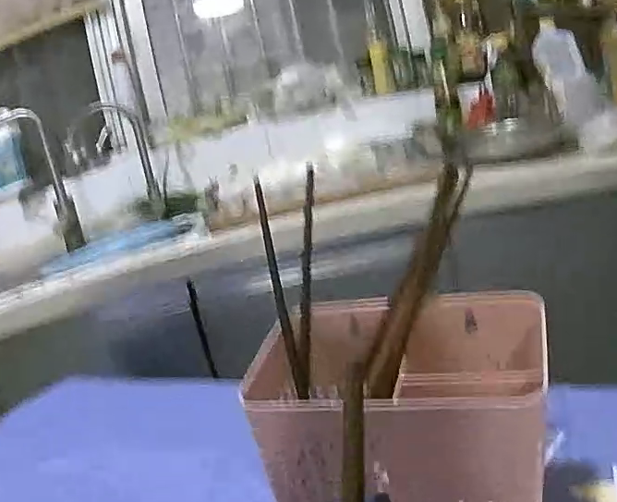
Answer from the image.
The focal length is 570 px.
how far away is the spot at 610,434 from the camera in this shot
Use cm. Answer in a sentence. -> The spot at 610,434 lies at roughly 35 cm from the camera.
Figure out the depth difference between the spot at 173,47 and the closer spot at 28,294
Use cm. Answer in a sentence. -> The depth offset of the spot at 173,47 relative to the spot at 28,294 is 61 cm.
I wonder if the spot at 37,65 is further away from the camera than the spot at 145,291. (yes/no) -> Yes
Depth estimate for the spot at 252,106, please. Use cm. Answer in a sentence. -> In this image, the depth of the spot at 252,106 is roughly 132 cm.
